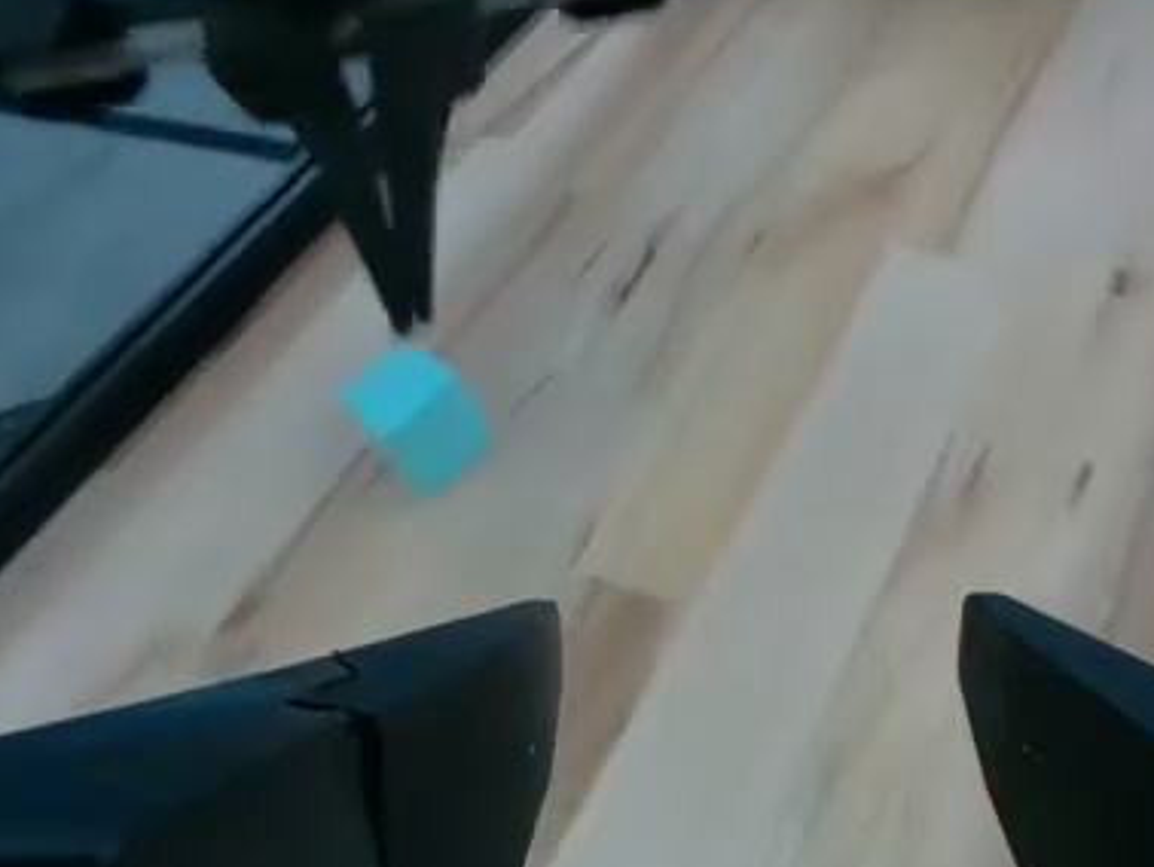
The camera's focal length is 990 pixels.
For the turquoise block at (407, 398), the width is 3.2cm.
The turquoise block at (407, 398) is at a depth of 29.4cm.
